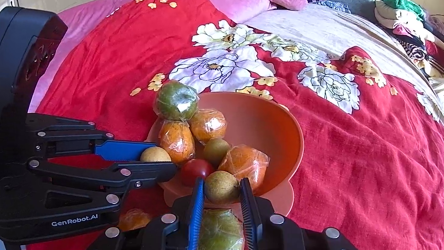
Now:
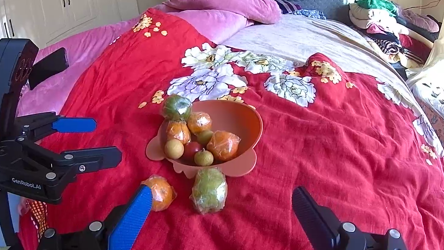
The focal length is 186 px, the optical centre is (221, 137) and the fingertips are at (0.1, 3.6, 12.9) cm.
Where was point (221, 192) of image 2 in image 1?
out of view
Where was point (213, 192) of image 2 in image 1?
out of view
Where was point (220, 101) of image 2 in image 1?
[241, 94]
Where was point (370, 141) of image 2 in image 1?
[421, 171]
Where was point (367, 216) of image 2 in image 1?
out of view
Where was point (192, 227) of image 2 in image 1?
out of view
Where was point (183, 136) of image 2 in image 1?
[182, 146]
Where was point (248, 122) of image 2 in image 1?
[280, 132]
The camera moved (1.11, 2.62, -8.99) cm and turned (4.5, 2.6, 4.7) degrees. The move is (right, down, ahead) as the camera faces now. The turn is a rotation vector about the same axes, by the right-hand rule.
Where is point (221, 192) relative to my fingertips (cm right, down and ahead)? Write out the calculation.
In image 1: out of view, so can't triangulate
Depth ~ 18.8 cm
Right of the camera ~ -0.1 cm
Down from the camera ~ 5.7 cm
From the fingertips = (right, down, depth) - fingertips = (-0.1, 5.7, 18.8) - (0.1, 3.6, 12.9) = (-0.2, 2.1, 5.9) cm
Would the fingertips close on that exact spot? no
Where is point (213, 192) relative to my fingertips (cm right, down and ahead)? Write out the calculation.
In image 1: out of view, so can't triangulate
Depth ~ 18.5 cm
Right of the camera ~ -0.9 cm
Down from the camera ~ 5.7 cm
From the fingertips = (right, down, depth) - fingertips = (-0.9, 5.7, 18.5) - (0.1, 3.6, 12.9) = (-1.0, 2.1, 5.6) cm
Would the fingertips close on that exact spot? no
